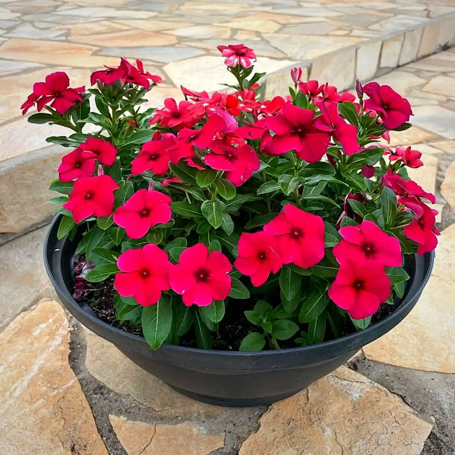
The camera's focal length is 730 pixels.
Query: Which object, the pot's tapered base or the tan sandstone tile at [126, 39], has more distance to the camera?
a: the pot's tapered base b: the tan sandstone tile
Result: b
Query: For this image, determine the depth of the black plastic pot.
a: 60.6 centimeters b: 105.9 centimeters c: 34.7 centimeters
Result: a
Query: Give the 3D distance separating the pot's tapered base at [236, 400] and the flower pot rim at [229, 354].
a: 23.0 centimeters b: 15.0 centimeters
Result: b
